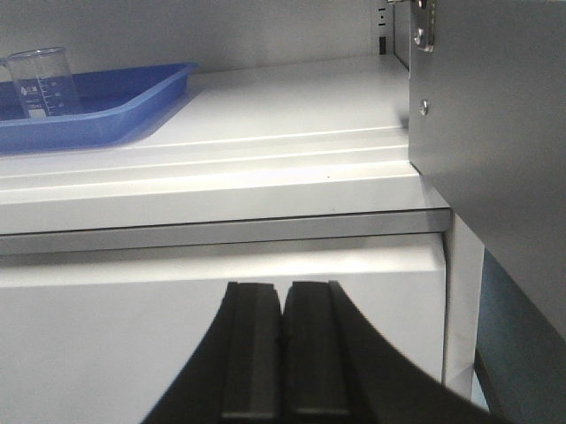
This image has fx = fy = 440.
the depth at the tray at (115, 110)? 0.368 meters
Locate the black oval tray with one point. can't see any black oval tray
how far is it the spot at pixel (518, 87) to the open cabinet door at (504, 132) 0.020 meters
